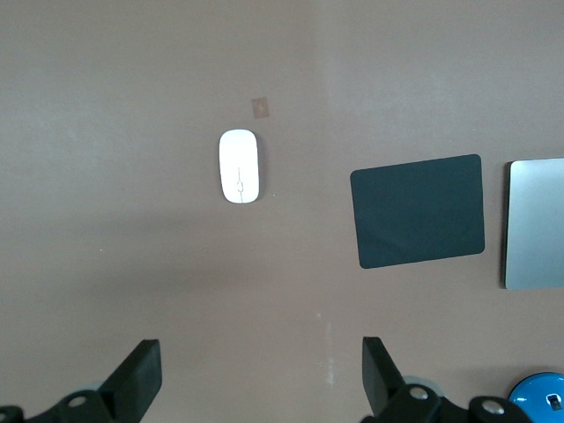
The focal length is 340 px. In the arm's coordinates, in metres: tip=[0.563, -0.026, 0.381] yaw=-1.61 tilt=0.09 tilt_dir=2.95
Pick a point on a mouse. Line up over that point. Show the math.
Mouse: at (238, 143)
Going straight down, the gripper lands at: (281, 210)
Offset right in the picture ≈ -0.064 m
Offset up in the picture ≈ 0.108 m
Picture right, in the arm's axes = (cos(yaw), sin(yaw)) = (cos(-1.61), sin(-1.61)) = (-0.039, -0.999)
Picture up, in the arm's axes = (-sin(yaw), cos(yaw)) = (0.999, -0.039)
Move = offset right × picture right + offset up × picture up = -0.064 × (-0.039, -0.999) + 0.108 × (0.999, -0.039) = (0.110, 0.060) m
Goal = tip + move = (0.563, -0.026) + (0.110, 0.060) = (0.673, 0.034) m
Length of the move = √(0.110² + 0.060²) = 0.125 m
Lined up to begin with (within 0.02 m)? 0.125 ≥ 0.02, so no
